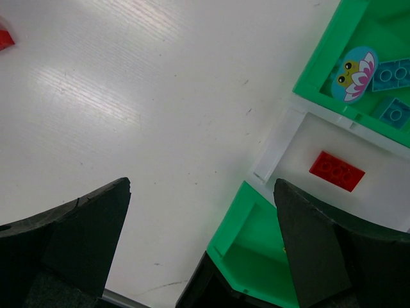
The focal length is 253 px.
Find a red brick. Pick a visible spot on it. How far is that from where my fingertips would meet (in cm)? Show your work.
Where the fingertips would meet: at (201, 184), depth ≈ 14.9 cm
Red brick: at (336, 170), depth ≈ 31.9 cm
Forward = object depth − fingertip depth = 31.9 − 14.9 = 17.0 cm
Right of the fingertips ≈ 16.7 cm
Down from the fingertips ≈ 0.5 cm
Straight-line distance = √(forward² + right² + down²) = √(17.0² + 16.7² + 0.5²) = 23.8 cm
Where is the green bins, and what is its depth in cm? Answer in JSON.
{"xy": [323, 61], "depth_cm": 26.6}
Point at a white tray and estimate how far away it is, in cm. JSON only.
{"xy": [281, 137], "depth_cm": 29.2}
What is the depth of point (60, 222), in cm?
8.3
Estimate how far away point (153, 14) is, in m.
0.291
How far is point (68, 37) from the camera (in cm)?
30.1
